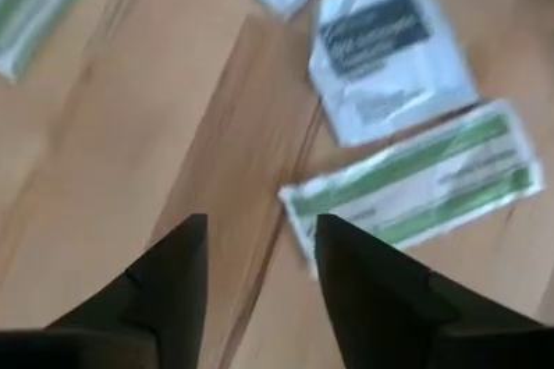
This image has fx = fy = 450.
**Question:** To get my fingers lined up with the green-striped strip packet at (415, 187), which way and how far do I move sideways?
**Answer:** 5.5 cm right, roughly.

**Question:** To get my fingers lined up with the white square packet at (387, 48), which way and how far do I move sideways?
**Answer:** 4.7 cm right, roughly.

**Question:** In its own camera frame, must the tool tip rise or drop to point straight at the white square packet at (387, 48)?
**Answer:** Up from the camera's view.

